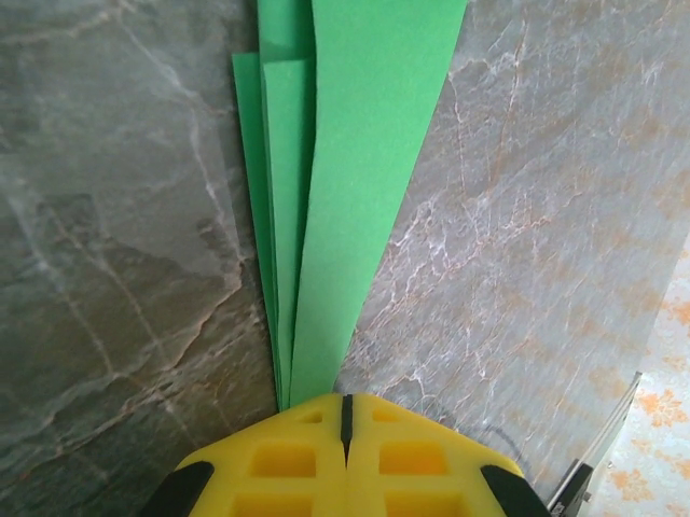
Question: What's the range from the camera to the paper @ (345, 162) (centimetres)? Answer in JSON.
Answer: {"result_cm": 7.1}

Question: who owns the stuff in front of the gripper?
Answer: Can't tell from the photo.

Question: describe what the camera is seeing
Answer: A yellow gripper is closed at the end of some green paper strips lying on a glossy grey marbled surface, with a patterned surface and a metallic object off to the right.

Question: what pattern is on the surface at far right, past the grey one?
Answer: Orange floral-looking print on white

